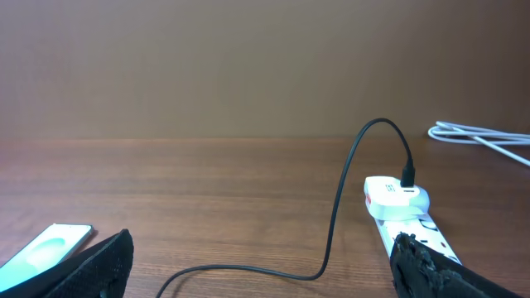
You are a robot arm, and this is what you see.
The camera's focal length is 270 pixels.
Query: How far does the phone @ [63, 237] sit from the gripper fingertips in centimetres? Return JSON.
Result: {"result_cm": 38.4}
